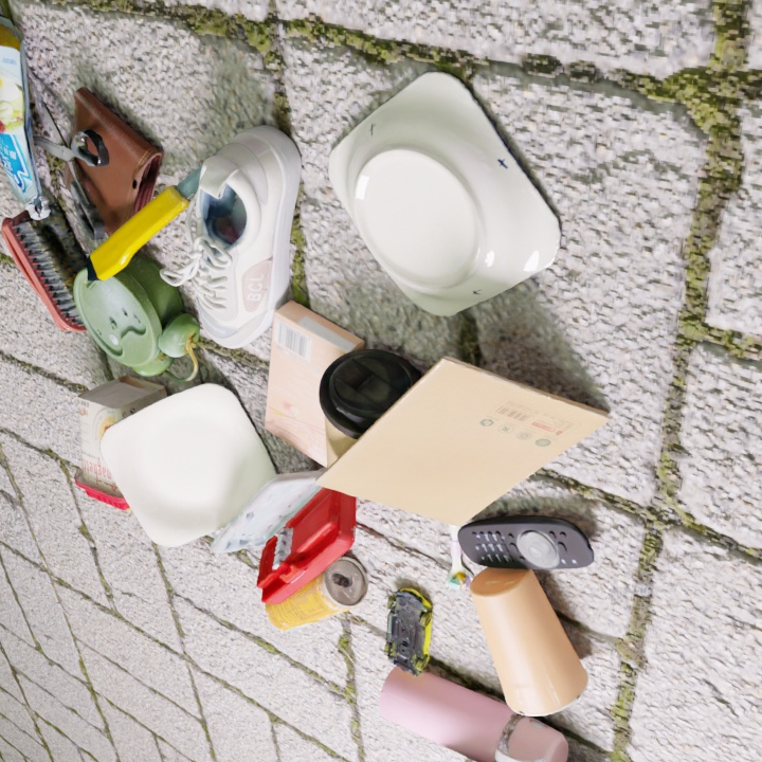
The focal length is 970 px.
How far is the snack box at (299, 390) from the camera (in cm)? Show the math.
Edges: (320, 314), (297, 449)
Physical span across the view ≈ 12.9 cm
Span in pixels = √((320 − 297)² + (449 − 314)²) = 137 px
Distance from the camera = focal length × physical span / span in pixels = 970 × 12.9 / 137 = 91.3 cm
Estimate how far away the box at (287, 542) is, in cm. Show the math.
Edges: (356, 501), (262, 596)
Physical span across the view ≈ 14.0 cm
Span in pixels = √((356 − 262)² + (596 − 501)²) = 134 px
Distance from the camera = focal length × physical span / span in pixels = 970 × 14.0 / 134 = 101.3 cm
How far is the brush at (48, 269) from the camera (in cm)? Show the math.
Edges: (22, 211), (84, 331)
Physical span across the view ≈ 14.8 cm
Span in pixels = √((84 − 22)² + (331 − 211)²) = 135 px
Distance from the camera = focal length × physical span / span in pixels = 970 × 14.8 / 135 = 106.3 cm
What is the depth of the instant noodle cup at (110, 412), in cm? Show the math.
Edges: (130, 376), (89, 496)
Physical span across the view ≈ 14.6 cm
Span in pixels = √((130 − 89)² + (496 − 376)²) = 127 px
Distance from the camera = focal length × physical span / span in pixels = 970 × 14.6 / 127 = 111.5 cm
